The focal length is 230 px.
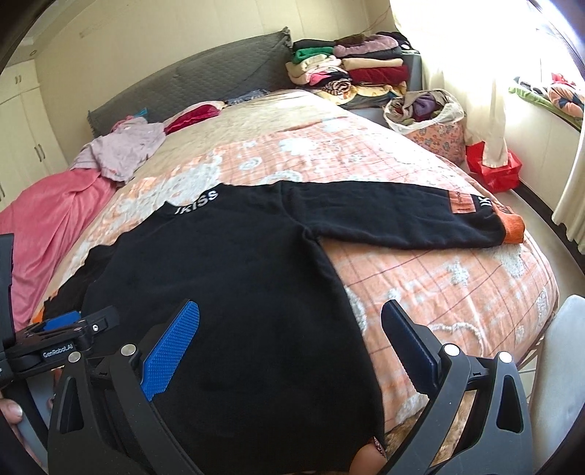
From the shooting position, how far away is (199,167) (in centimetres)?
59.1

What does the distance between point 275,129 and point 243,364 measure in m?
0.748

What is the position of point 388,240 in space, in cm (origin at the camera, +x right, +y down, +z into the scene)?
(11.5, 0.2, 24.9)

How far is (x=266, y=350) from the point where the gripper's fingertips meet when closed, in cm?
9.6

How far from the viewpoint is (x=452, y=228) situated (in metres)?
0.241

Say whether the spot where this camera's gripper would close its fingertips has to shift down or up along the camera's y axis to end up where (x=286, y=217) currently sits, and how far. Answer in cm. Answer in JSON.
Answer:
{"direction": "up", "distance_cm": 6.7}

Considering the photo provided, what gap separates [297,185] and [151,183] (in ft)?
1.761

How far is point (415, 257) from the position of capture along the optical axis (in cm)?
23.6

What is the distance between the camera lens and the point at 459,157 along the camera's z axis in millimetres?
1116

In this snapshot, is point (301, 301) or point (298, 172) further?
point (298, 172)

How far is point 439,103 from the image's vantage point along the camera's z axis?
0.993 meters

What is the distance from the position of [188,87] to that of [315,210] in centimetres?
203.9

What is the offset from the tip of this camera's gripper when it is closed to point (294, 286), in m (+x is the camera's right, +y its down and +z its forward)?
(0.003, 0.013, 0.106)

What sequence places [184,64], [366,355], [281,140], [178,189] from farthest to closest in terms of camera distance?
[184,64] → [281,140] → [178,189] → [366,355]

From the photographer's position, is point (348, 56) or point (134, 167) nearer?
point (134, 167)

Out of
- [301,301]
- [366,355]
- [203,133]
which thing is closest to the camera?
[366,355]

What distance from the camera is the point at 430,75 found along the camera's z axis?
3.643ft

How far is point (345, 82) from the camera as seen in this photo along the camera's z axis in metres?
1.274

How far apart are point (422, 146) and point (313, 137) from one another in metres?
1.026

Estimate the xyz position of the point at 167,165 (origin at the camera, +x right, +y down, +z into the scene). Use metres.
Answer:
(-0.472, -0.284, 0.733)

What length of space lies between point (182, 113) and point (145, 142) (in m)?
0.477

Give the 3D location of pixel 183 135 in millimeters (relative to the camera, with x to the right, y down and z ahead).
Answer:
(-626, -606, 1104)

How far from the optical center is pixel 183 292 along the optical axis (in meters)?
0.254

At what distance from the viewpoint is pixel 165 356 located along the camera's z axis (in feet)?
0.233

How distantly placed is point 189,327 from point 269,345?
0.376 ft

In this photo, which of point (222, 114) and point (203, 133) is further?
point (222, 114)

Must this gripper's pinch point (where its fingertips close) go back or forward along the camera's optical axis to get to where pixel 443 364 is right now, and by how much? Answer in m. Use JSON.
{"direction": "back", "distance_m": 0.072}
